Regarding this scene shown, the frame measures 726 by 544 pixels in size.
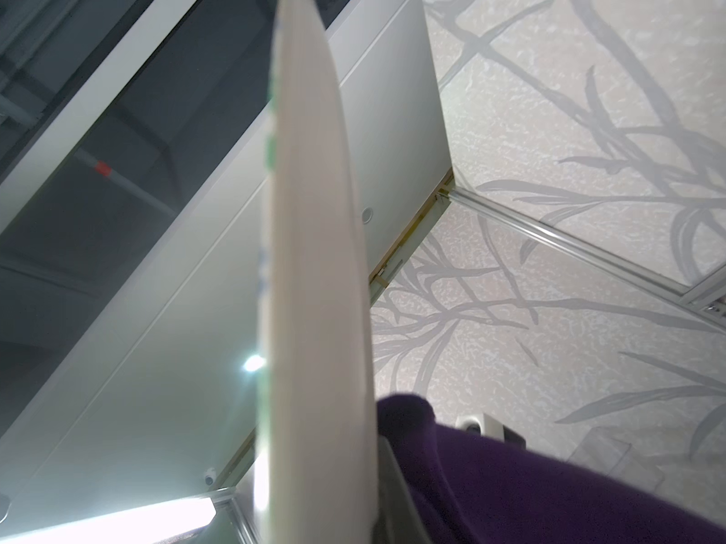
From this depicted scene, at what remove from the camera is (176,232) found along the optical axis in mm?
1484

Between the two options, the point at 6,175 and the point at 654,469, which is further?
the point at 6,175

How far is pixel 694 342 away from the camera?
60.2 centimetres

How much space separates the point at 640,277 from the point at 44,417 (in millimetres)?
2405

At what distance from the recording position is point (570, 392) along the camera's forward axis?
0.650 meters

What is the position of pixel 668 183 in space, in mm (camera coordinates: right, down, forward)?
(465, -126, 481)

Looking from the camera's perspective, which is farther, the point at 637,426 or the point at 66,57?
the point at 66,57

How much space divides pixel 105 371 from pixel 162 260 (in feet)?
2.120

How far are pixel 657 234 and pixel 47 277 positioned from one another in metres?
2.418

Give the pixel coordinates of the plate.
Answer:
(315,282)

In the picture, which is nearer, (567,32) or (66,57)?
(567,32)

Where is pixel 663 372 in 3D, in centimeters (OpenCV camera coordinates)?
(57.7, 18.1, 60.5)

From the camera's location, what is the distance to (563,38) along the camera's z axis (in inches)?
16.70

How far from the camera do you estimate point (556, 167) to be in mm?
603

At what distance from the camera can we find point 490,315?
2.515 feet

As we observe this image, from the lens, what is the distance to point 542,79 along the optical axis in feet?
1.599

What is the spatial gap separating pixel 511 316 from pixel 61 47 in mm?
1933

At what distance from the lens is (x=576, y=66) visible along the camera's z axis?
44.2cm
